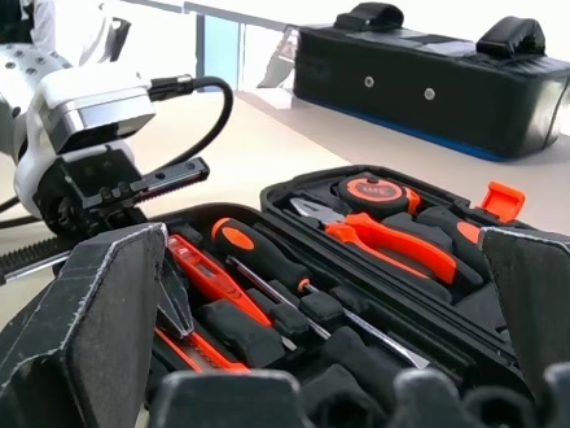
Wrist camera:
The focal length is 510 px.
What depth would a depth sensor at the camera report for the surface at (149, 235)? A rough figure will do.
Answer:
The depth is 96 mm.
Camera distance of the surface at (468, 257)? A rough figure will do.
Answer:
The depth is 333 mm.
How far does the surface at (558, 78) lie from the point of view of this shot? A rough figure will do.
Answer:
About 598 mm.
